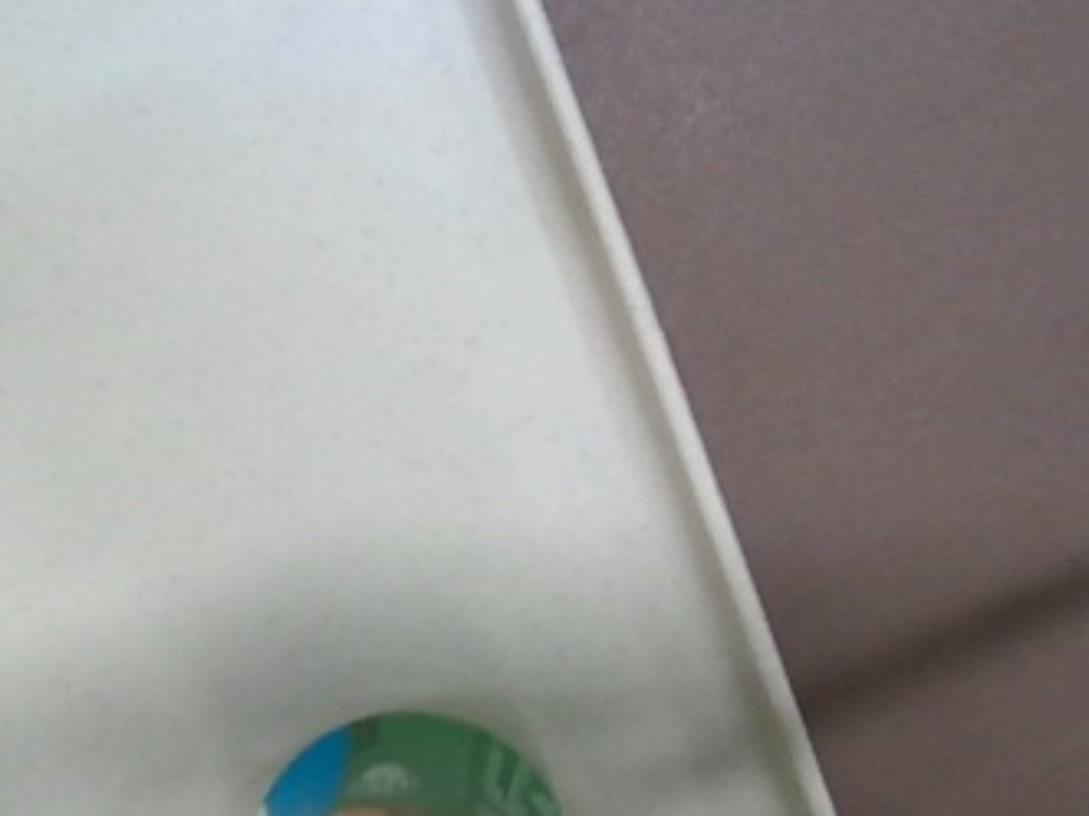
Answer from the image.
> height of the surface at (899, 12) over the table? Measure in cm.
approximately 0 cm
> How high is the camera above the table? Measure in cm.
approximately 20 cm
